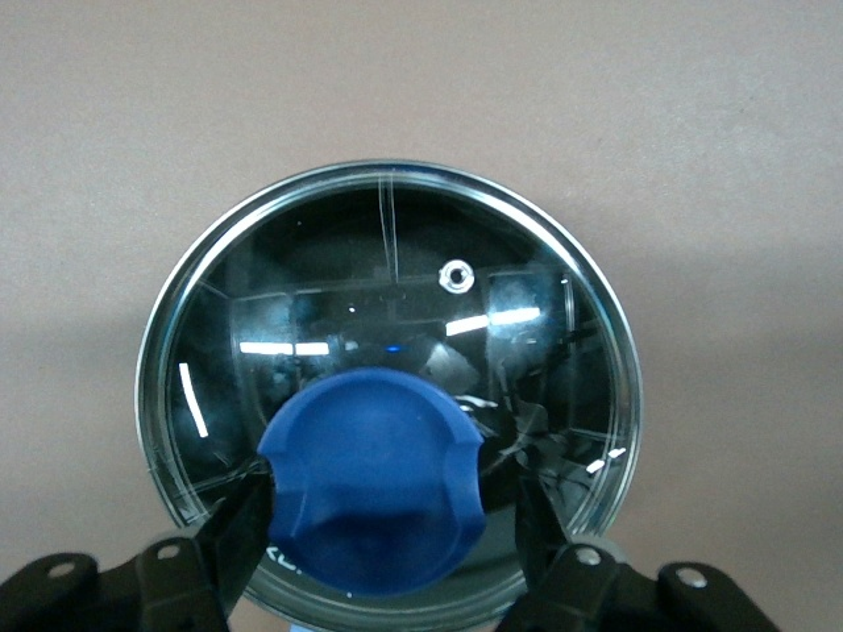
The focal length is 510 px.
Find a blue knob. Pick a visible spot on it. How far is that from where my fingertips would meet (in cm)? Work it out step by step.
Where the fingertips would meet: at (393, 514), depth ≈ 16.4 cm
Blue knob: at (376, 474), depth ≈ 13.2 cm
Ahead = object depth - fingertip depth = 13.2 - 16.4 = -3.2 cm
Right of the fingertips ≈ -0.2 cm
Down from the fingertips ≈ -2.3 cm
Straight-line distance = sqrt(ahead^2 + right^2 + down^2) = sqrt((-3.2)^2 + (-0.2)^2 + (-2.3)^2) = 3.9 cm
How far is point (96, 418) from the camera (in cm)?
26.4
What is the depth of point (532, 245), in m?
0.167
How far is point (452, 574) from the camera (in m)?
0.192
